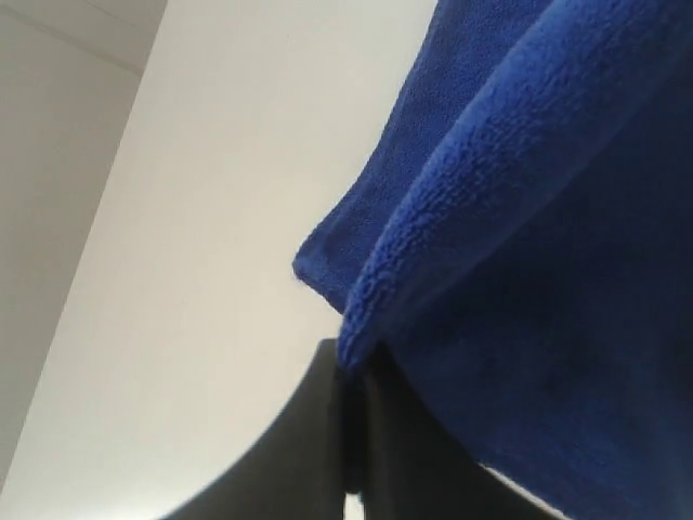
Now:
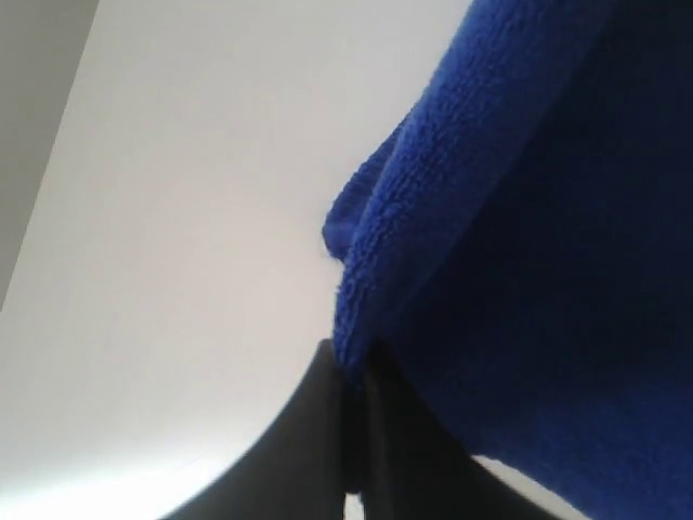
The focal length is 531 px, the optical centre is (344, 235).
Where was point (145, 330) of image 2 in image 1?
[165, 352]
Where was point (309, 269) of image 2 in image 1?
[288, 293]
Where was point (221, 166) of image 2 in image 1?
[223, 223]
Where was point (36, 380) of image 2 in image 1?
[70, 404]
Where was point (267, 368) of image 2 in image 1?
[260, 368]
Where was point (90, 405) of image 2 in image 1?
[120, 417]
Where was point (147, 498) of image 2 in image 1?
[170, 481]
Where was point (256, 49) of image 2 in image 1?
[247, 138]
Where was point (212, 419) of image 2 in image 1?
[220, 412]
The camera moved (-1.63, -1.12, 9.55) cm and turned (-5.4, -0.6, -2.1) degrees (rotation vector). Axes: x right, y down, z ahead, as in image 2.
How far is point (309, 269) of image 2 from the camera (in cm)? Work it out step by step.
In image 1: (288, 293)
Lens distortion: small
Corrected for the turn = (288, 293) rotated by (5.4, 0.6, 2.1) degrees = (293, 241)
Disparity in y = 241 - 269 = -28 px
Pixels from centre = 241 - 235 = 6 px
Depth = (focal length * move down - pixels from centre * move ahead) / disparity = (531 * (-1.12) - 6 * 9.55) / (-28) = (-594.72 - 57.3) / (-28) = -652.02 / (-28) = 23.3 cm
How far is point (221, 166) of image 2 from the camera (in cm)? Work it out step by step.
In image 1: (223, 223)
Lens distortion: small
Corrected for the turn = (223, 223) rotated by (5.4, 0.6, 2.1) degrees = (229, 168)
Disparity in x = 229 - 221 = 8 px, too small to triangulate
Depth: about 28.4 cm
